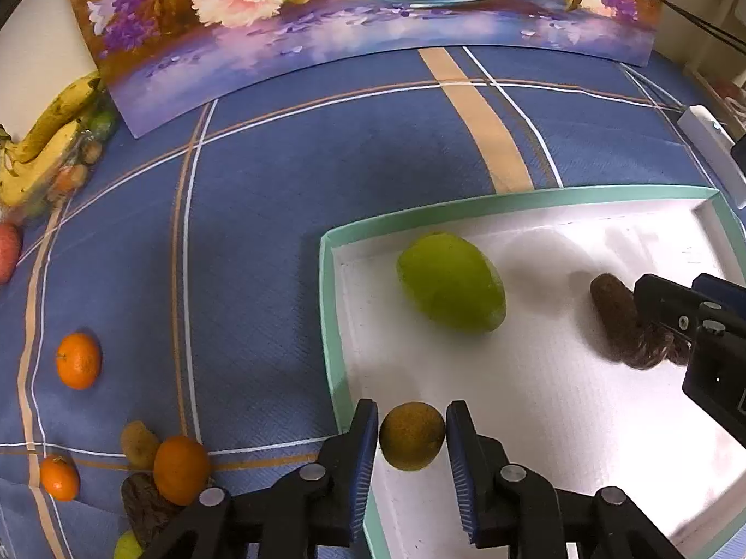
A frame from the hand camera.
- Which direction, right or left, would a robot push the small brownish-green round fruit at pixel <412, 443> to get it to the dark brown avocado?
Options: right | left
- right
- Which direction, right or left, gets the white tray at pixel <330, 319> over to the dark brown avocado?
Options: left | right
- right
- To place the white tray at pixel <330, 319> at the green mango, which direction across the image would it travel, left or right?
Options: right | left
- right
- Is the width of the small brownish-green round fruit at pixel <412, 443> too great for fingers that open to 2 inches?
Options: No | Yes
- No
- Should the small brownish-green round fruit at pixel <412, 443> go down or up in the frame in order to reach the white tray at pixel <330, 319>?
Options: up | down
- up
